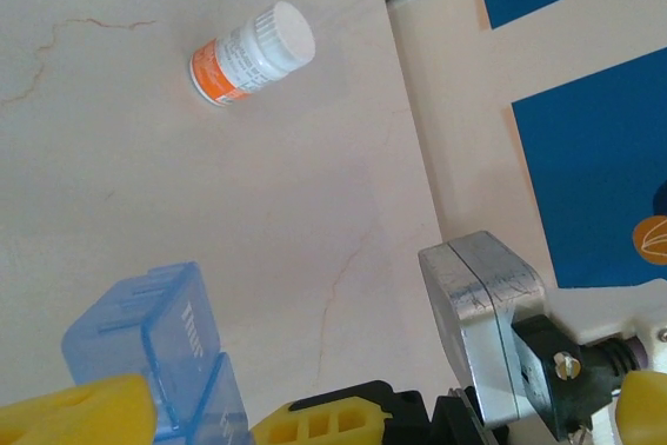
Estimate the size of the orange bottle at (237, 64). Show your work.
True span ≈ 8.9 cm
Endpoints: (197, 88), (307, 24)
Span in pixels = √((307 − 197)² + (88 − 24)²) = 127 px
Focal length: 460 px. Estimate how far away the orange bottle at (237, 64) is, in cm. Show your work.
Distance = focal length × true span ÷ span in pixels = 460 × 8.9 ÷ 127 = 32.2 cm
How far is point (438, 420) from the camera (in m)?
0.15
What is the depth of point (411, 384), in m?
0.48
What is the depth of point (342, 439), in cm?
14.7
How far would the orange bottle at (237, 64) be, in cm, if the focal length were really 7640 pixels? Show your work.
Distance = focal length × true span ÷ span in pixels = 7640 × 8.9 ÷ 127 = 535.4 cm
